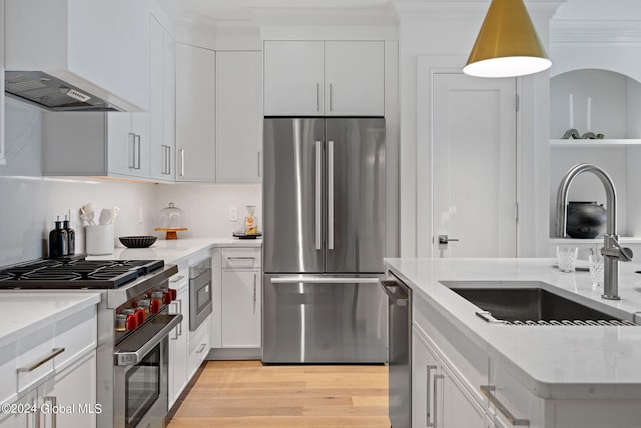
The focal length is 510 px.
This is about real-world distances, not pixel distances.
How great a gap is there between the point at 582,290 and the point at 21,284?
1.99 meters

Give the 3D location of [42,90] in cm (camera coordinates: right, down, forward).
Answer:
(-120, -53, 222)

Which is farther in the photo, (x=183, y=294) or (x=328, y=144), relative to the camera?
(x=328, y=144)

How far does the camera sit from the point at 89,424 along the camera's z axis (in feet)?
5.88

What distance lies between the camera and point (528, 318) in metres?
1.98

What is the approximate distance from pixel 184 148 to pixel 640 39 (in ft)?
12.4

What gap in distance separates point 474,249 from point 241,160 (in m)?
1.92

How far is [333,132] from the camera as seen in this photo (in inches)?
148

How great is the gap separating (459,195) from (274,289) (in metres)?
1.53

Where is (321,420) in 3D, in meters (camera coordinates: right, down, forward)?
(0.00, 1.15, 2.87)

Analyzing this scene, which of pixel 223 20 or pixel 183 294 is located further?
pixel 223 20

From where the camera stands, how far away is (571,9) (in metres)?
3.87

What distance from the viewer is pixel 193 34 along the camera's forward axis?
13.1ft

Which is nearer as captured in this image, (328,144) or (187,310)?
(187,310)

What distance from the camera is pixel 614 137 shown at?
4.37 metres

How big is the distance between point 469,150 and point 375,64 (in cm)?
97

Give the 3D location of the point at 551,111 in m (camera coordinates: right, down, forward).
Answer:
(1.98, -0.88, 4.39)

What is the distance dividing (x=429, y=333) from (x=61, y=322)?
48.3 inches

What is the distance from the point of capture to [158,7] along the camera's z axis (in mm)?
3484

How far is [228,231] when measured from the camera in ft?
14.6

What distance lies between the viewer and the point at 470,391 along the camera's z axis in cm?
138
